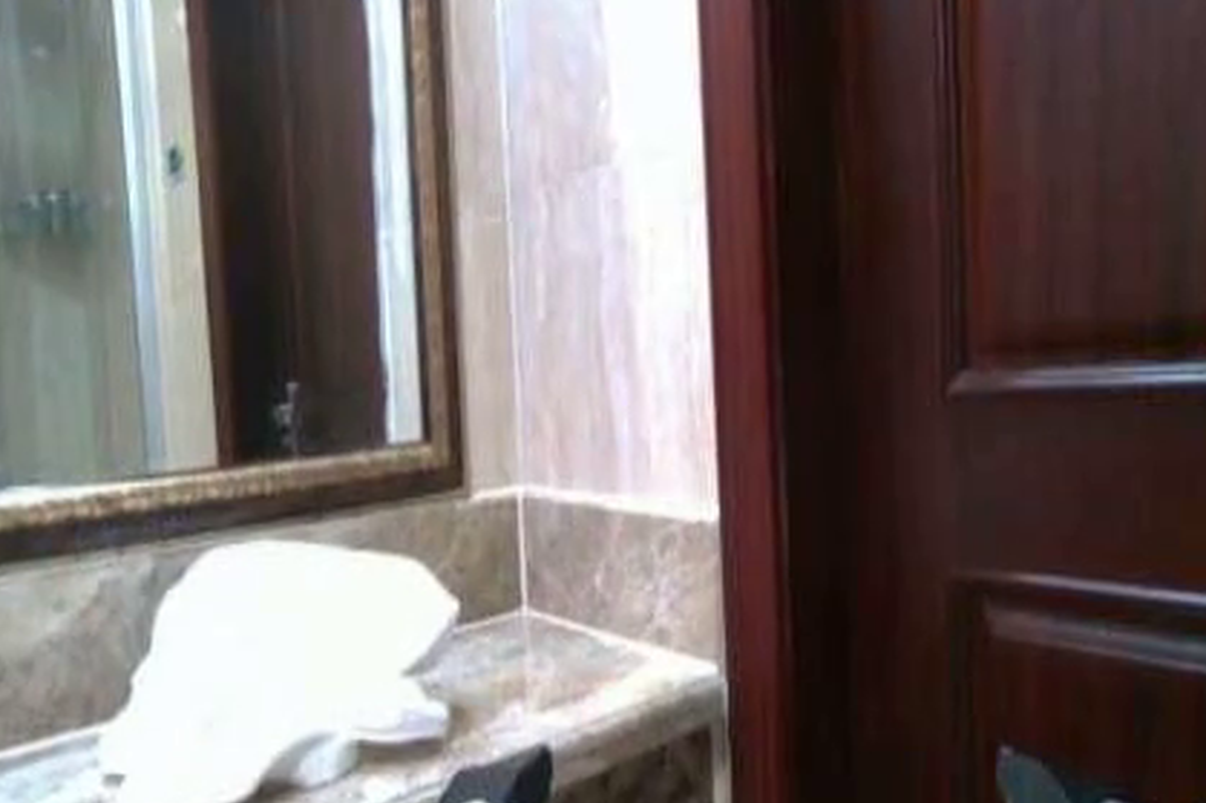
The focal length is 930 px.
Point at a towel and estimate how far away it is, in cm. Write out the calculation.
Position in the image: (274, 669)
Opposite edges: (126, 706), (456, 614)
Apparent span = √((456 − 126)² + (706 − 614)²) = 343 px
Actual span ≈ 27.6 cm
Depth = focal length × actual span ÷ apparent span = 930 × 27.6 ÷ 343 = 74.8 cm
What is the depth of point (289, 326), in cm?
192.4
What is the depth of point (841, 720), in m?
0.957
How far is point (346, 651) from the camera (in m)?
0.792
